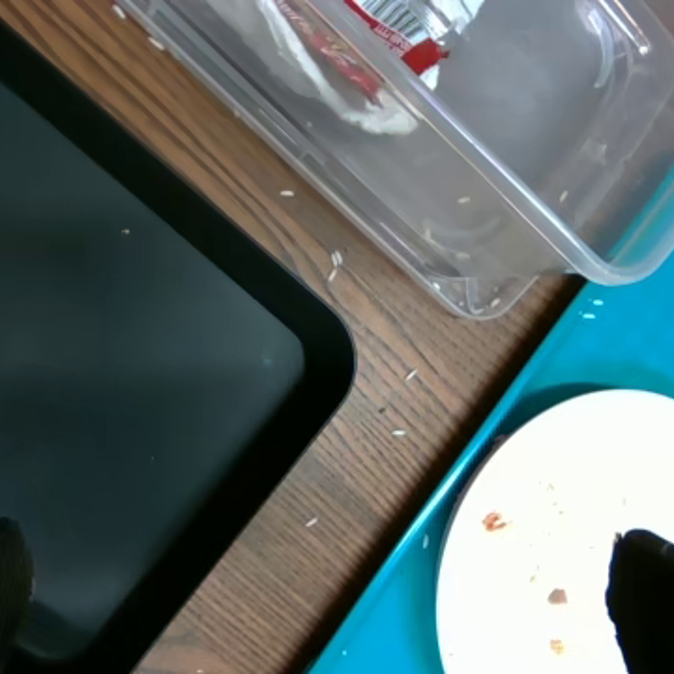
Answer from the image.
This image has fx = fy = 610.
Relative to the gripper, is the white plate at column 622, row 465 on the left?
Options: Yes | No
Answer: No
Distance of the black tray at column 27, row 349 from the gripper fingertips?
Options: 18.7 centimetres | 39.9 centimetres | 8.7 centimetres | 85.3 centimetres
Answer: 18.7 centimetres
fingertips to the white plate, forward component along the approach axis only?
Options: 17.1 centimetres | 36.9 centimetres | 79.6 centimetres | 171.8 centimetres
Answer: 17.1 centimetres
